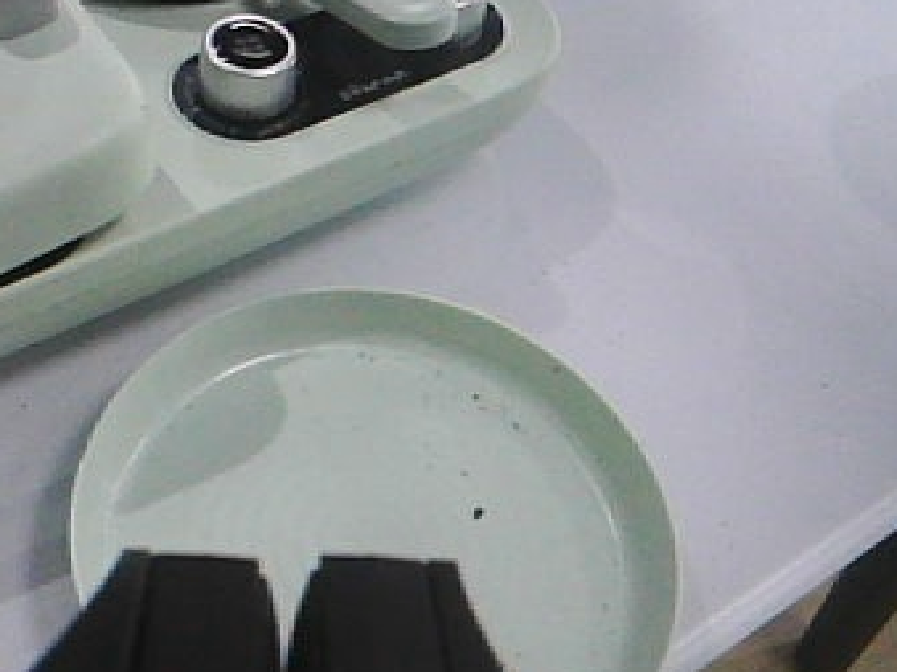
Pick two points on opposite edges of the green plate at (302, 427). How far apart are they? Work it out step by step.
Actual size ≈ 18.3 cm
Edge pixels: (115, 397), (677, 593)
Apparent size = √((677 - 115)² + (593 - 397)²) = 595 px
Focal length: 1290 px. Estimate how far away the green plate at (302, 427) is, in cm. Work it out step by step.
Distance from the camera = focal length · actual size / apparent size = 1290 · 18.3 / 595 = 39.7 cm
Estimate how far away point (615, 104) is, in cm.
55.6
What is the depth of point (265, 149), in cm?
43.5
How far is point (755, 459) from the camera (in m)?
0.447
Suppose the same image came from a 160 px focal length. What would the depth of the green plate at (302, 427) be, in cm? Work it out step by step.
Distance from the camera = focal length · actual size / apparent size = 160 · 18.3 / 595 = 4.9 cm
